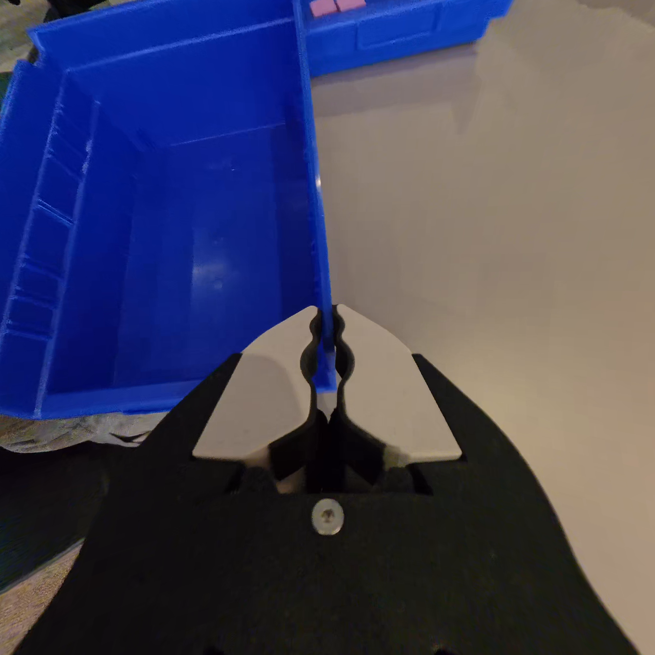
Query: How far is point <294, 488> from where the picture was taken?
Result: Point <294, 488> appears at a camera distance of 0.190 m.
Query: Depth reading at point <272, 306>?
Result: In this image, the depth of point <272, 306> is roughly 0.233 m.
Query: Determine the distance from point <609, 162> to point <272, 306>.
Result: Between point <609, 162> and point <272, 306>, the distance is 0.314 m.
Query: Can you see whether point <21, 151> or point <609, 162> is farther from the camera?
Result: Between point <609, 162> and point <21, 151>, the one that lies farther from the camera is point <609, 162>.
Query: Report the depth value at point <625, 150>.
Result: Point <625, 150> has a depth from the camera of 0.236 m.
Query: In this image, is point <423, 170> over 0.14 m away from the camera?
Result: Yep
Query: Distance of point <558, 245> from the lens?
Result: The depth of point <558, 245> is 0.221 m.
